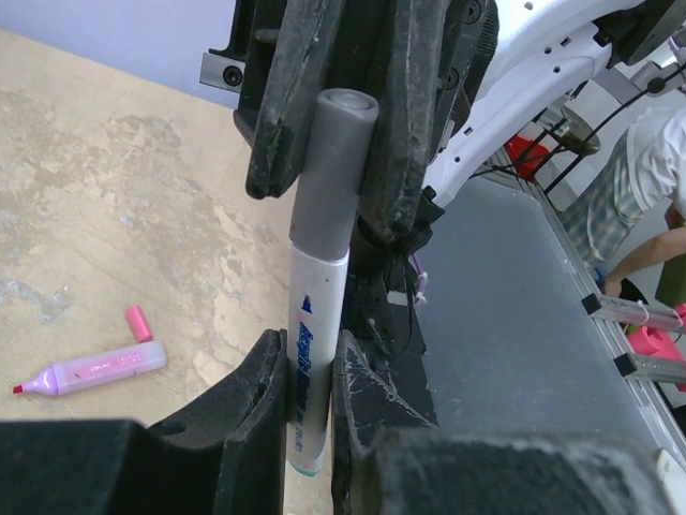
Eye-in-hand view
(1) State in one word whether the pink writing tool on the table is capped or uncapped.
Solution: uncapped
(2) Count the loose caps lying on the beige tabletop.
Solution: one
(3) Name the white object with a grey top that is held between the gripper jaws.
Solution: a marker pen
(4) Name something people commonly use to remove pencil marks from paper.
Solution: an eraser
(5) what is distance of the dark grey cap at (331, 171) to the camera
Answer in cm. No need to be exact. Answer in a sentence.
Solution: It's roughly 8 cm from the lens.
